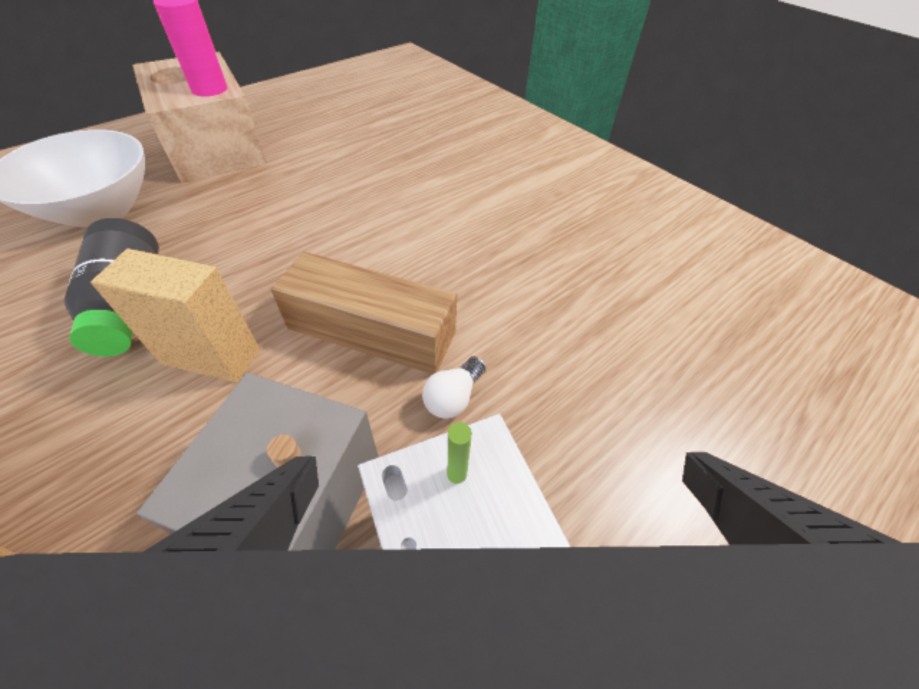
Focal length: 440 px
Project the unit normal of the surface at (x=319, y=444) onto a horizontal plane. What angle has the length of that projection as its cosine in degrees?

90°.

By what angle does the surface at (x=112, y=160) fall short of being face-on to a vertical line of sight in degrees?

55°.

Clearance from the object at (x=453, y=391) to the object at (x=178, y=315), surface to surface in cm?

12.0 centimeters.

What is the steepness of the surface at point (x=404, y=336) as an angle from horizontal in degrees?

89°.

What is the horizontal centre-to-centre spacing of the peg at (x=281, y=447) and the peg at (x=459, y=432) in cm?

7.7 centimeters.

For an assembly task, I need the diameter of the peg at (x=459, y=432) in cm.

0.9 centimeters.

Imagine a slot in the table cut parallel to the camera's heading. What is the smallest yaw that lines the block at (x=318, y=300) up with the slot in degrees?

73°.

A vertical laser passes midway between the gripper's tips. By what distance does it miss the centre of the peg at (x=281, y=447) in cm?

9.4 centimeters.

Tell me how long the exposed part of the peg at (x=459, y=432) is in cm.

3.8 centimeters.

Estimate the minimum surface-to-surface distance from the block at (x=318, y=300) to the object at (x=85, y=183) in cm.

17.5 centimeters.

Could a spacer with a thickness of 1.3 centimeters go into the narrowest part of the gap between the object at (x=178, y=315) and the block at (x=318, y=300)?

Yes.

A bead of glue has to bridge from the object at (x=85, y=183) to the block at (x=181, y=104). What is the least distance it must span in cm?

1.5 centimeters.

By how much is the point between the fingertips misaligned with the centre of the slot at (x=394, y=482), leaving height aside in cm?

4.3 centimeters.

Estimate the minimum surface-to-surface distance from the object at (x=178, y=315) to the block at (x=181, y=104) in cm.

19.7 centimeters.

